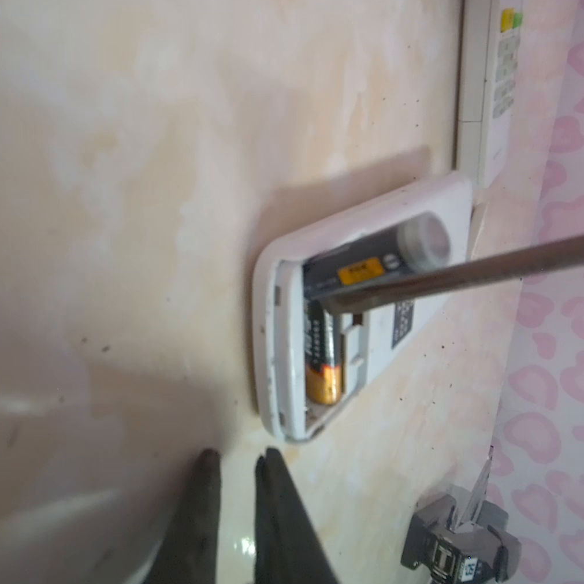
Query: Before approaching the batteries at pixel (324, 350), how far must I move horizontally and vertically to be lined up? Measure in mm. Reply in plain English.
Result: Move the gripper 24 millimeters to the right and 21 millimeters up.
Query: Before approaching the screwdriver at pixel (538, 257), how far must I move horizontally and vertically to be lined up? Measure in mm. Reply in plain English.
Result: Move the gripper 55 millimeters to the right and 55 millimeters up.
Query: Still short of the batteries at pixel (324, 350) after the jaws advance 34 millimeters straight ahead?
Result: no
